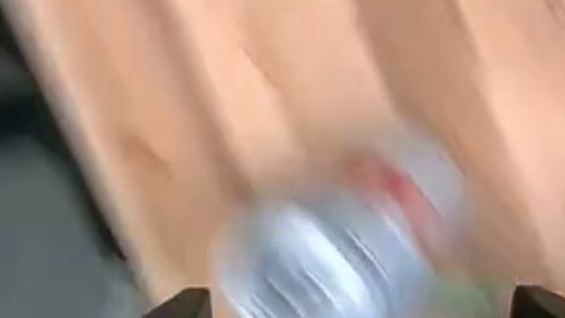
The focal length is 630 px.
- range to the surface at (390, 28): 0.298 metres
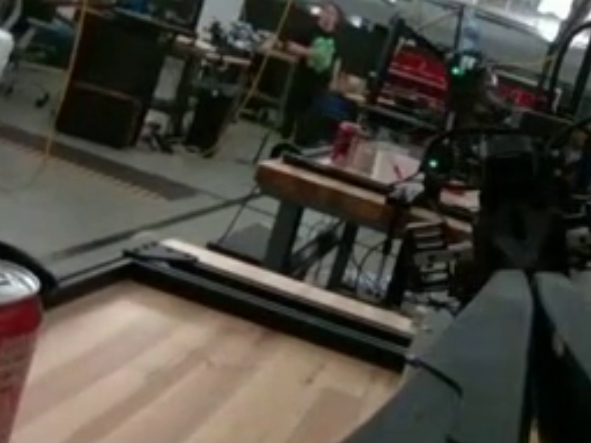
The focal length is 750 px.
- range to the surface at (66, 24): 5.702 metres
